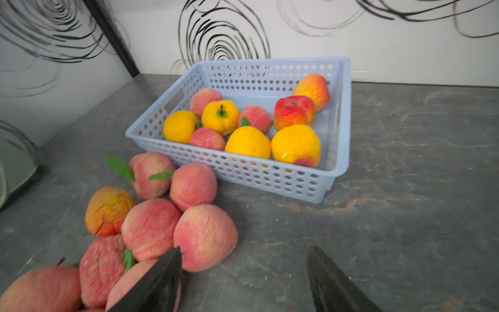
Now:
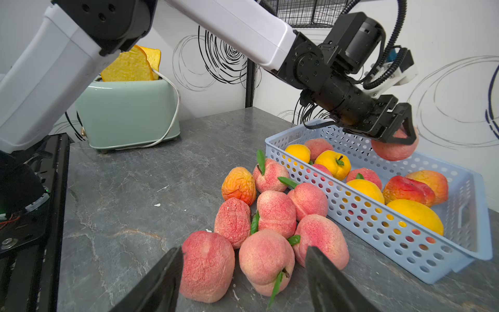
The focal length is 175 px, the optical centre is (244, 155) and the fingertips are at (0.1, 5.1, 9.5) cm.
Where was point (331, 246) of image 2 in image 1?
[201, 247]
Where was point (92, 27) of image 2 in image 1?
out of view
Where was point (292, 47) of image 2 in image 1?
out of view
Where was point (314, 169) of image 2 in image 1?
[184, 147]
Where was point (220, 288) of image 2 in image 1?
out of view
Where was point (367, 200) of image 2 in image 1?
[241, 158]
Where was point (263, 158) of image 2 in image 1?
[123, 163]
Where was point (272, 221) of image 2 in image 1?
[142, 247]
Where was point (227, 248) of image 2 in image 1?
out of view
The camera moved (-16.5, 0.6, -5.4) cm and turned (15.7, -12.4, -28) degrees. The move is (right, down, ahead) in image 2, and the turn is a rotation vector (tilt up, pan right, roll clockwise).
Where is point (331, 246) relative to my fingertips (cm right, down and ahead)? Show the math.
Match in image 1: (201, 247)
Lens distortion: small
With the camera's turn undone = (201, 247) rotated by (-15.7, 12.4, 28) degrees = (180, 281)
Parallax in x = 180 - 331 = -151 px
Pixels from centre = 180 - 244 = -64 px
Depth = (focal length * move right - pixels from centre * move ahead) / parallax = (175 * (-16.5) - (-64) * (-5.4)) / (-151) = (-2887.5 - 345.6) / (-151) = -3233.1 / (-151) = 21.4 cm
Right of the camera: about 10.7 cm
Down from the camera: about 10.5 cm
Offset = (right, down, depth) - fingertips = (10.7, 10.5, 21.4) - (0.1, 5.1, 9.5) = (10.6, 5.4, 11.9) cm
Would the fingertips close on that exact spot? no
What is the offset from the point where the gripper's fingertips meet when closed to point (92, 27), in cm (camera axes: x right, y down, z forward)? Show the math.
Match in image 1: out of view, so can't triangulate
Depth: about 18.0 cm
Right of the camera: about -15.7 cm
Down from the camera: about -12.3 cm
Offset = (right, down, depth) - fingertips = (-15.7, -12.3, 18.0) - (0.1, 5.1, 9.5) = (-15.8, -17.4, 8.5) cm
Would the fingertips close on that exact spot? no
